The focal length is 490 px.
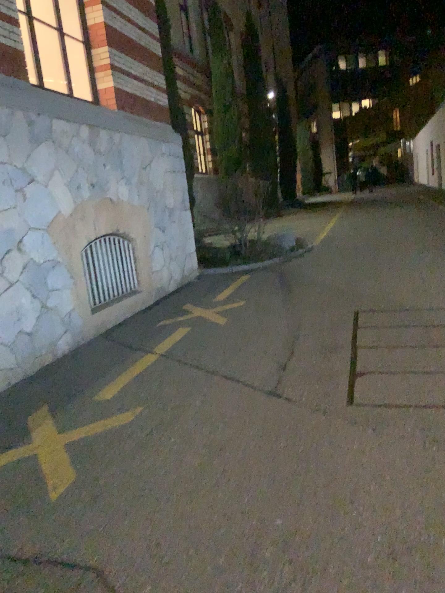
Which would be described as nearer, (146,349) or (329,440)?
(329,440)

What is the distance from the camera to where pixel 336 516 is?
2.05 m

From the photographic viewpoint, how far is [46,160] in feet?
15.3

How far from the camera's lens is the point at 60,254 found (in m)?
4.74

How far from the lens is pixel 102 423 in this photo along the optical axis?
3.12 metres

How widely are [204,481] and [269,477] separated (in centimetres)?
32

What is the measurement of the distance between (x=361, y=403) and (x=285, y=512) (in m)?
1.18

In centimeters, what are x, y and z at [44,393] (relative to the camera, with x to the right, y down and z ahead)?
(-136, 80, 379)

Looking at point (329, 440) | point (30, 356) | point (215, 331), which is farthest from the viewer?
point (215, 331)

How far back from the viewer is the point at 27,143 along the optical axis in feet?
14.5

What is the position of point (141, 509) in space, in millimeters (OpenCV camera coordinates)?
(-367, 1006, 2256)

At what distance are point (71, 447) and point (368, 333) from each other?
271cm

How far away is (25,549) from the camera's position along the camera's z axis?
6.80ft

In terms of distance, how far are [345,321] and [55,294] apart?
2766 millimetres

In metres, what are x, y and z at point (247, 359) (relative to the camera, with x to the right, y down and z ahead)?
(0.22, 0.58, 4.15)

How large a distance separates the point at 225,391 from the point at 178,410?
0.40 metres

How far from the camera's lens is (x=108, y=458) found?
8.95 feet

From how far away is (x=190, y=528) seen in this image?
2.08m

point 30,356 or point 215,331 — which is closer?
point 30,356

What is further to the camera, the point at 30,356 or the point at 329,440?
the point at 30,356

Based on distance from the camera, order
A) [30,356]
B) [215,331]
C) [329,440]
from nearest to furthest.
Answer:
[329,440]
[30,356]
[215,331]

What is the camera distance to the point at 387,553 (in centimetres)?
181

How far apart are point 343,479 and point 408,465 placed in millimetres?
342
